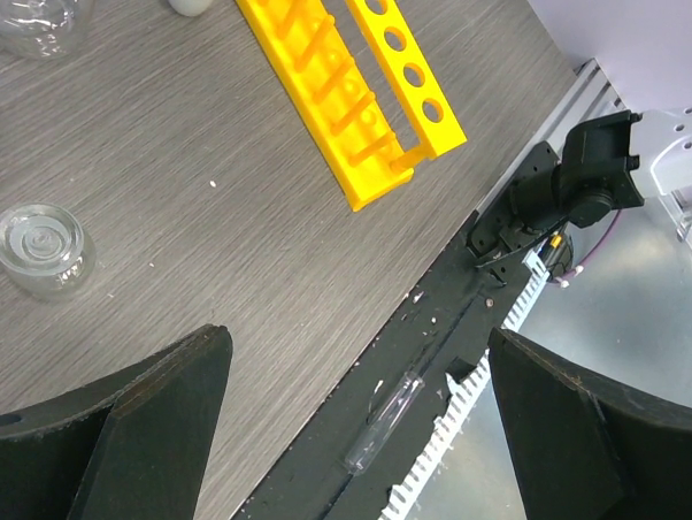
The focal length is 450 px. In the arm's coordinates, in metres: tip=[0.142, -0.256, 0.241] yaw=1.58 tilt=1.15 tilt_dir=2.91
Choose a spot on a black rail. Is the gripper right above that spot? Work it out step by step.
Black rail: at (345, 483)
Spot straight below the gripper: (220, 358)
Offset right in the image ~ 0.110 m
Offset up in the image ~ -0.101 m
Image right, in the arm's axes = (cos(yaw), sin(yaw)) = (cos(1.58), sin(1.58)) = (-0.009, 1.000)
Image up, in the arm's axes = (-sin(yaw), cos(yaw)) = (-1.000, -0.009)
Move = offset right * image right + offset up * image up = 0.110 * (-0.009, 1.000) + (-0.101) * (-1.000, -0.009) = (0.100, 0.111) m
Goal = tip + move = (0.142, -0.256) + (0.100, 0.111) = (0.242, -0.145) m
Distance to move = sqrt(0.100**2 + 0.111**2) = 0.149 m
Lined up (within 0.02 m)? 0.149 >= 0.02, so no
